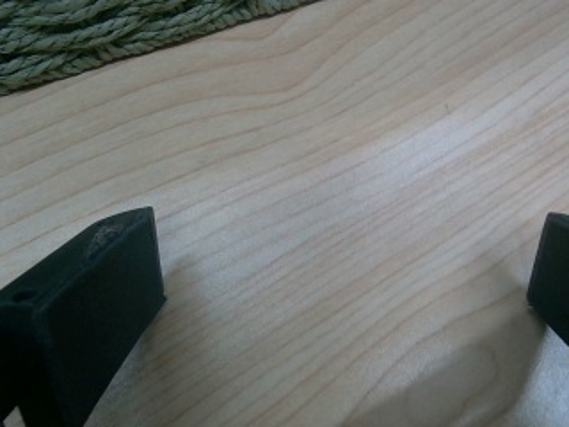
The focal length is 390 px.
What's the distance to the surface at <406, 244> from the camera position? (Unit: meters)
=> 0.10 meters.
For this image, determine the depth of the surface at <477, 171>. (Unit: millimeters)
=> 105 millimeters.
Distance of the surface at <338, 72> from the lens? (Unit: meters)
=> 0.12 meters.
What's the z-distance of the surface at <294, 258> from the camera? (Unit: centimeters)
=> 10 centimeters.
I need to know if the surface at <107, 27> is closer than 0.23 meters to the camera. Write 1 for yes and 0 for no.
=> 1
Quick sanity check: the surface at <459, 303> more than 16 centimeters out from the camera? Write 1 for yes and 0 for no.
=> 0
